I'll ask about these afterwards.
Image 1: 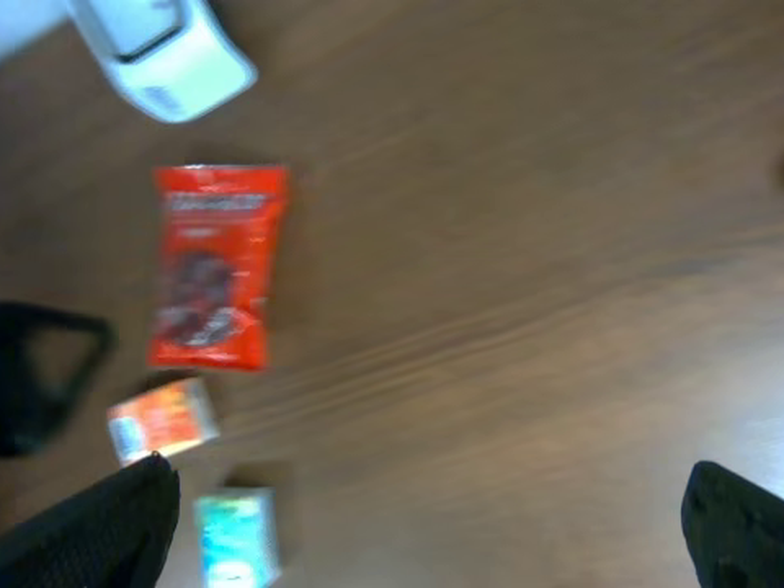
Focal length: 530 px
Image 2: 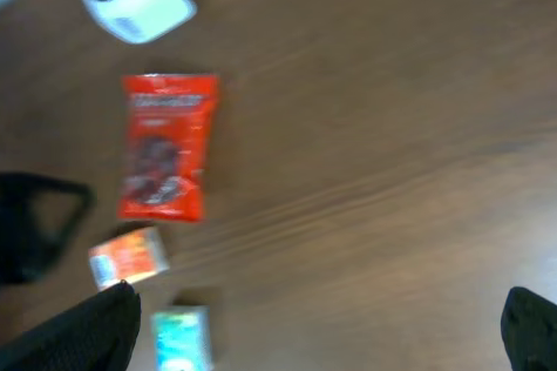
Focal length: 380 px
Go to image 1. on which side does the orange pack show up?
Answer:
Left.
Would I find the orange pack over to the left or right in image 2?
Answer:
Left.
